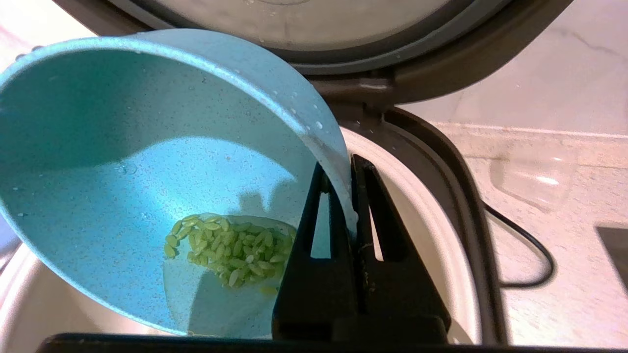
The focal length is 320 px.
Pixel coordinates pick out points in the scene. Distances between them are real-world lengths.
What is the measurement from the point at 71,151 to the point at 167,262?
69 mm

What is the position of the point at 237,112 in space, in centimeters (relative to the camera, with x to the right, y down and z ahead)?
(-3.5, -2.9, 14.2)

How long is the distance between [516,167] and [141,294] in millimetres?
414

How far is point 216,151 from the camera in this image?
0.159 meters

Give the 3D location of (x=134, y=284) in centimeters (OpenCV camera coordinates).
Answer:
(-8.8, 5.2, 15.2)

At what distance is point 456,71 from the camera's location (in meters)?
0.173

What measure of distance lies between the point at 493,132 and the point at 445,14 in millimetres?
303

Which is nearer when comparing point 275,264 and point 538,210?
point 275,264

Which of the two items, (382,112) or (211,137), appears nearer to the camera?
(211,137)

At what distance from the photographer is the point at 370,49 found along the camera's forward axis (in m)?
0.181

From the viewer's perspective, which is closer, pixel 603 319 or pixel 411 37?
pixel 411 37

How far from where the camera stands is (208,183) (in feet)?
0.551

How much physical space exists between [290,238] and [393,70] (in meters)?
0.116

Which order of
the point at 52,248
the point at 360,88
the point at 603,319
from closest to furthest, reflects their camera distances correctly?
1. the point at 52,248
2. the point at 360,88
3. the point at 603,319

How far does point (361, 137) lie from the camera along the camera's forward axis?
0.703 ft

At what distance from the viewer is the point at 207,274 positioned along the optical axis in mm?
161

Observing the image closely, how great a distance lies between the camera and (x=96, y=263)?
143mm

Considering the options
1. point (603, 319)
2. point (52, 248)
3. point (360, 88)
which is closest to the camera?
point (52, 248)

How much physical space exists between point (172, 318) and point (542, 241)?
0.378m

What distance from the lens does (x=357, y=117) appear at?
0.761ft

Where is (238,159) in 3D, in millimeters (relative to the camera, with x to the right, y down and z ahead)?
(-40, -9, 161)

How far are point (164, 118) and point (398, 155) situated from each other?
147 mm

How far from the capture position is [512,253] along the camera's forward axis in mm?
343
